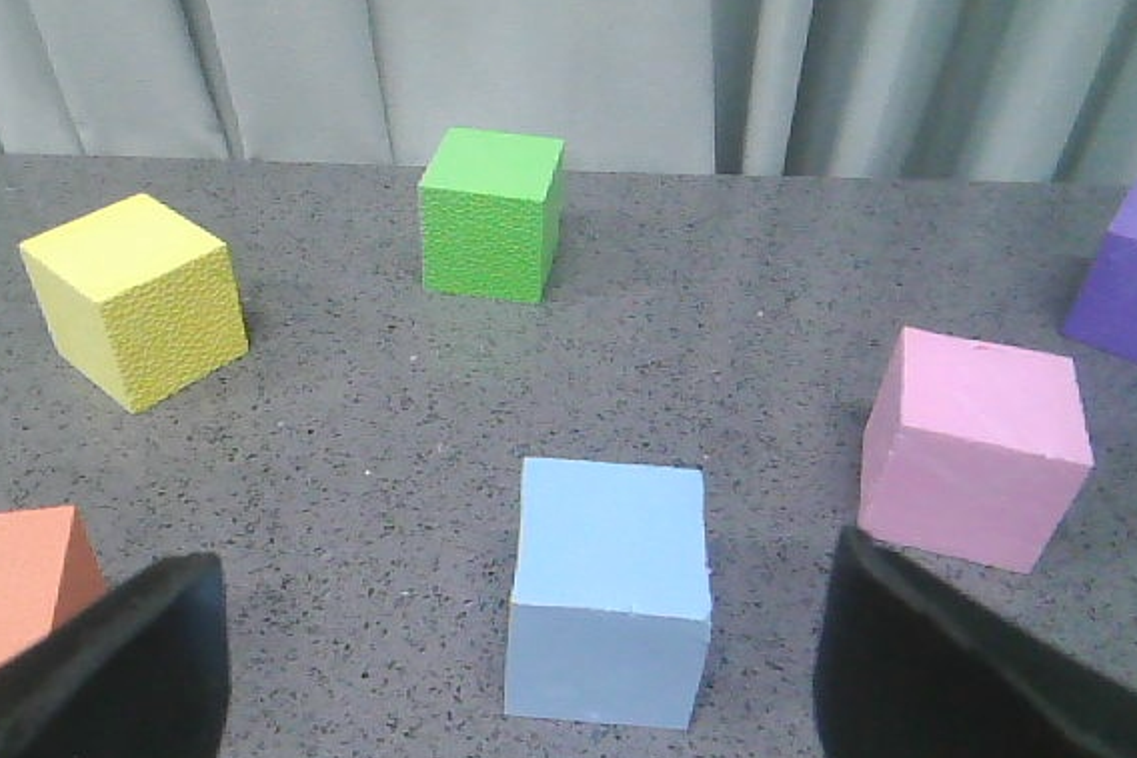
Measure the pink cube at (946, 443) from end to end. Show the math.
Physical size: about 8.0 cm
Opposite edges: (868, 427), (1085, 473)
Size in the image = sqrt((1085 - 868)^2 + (473 - 427)^2) = 222 px
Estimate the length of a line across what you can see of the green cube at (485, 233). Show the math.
Physical size: about 8.2 cm
Opposite edges: (479, 294), (497, 133)
Size in the image = sqrt((497 - 479)^2 + (294 - 133)^2) = 162 px
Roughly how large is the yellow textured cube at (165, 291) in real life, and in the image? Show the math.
Physical size: about 8.9 cm
Opposite edges: (52, 338), (231, 264)
Size in the image = sqrt((231 - 52)^2 + (338 - 264)^2) = 194 px
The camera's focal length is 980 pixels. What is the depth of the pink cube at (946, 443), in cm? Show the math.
Distance from the camera = focal length * physical size / size in the image = 980 * 8.0 / 222 = 35.3 cm
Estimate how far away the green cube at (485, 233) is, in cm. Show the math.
Distance from the camera = focal length * physical size / size in the image = 980 * 8.2 / 162 = 49.6 cm
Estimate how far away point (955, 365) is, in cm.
37.0
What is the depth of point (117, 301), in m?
0.390
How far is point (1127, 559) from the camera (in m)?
0.378
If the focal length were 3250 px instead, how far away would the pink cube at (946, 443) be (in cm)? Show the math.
Distance from the camera = focal length * physical size / size in the image = 3250 * 8.0 / 222 = 117.1 cm
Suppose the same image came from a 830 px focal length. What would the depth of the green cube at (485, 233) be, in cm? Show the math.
Distance from the camera = focal length * physical size / size in the image = 830 * 8.2 / 162 = 42.0 cm
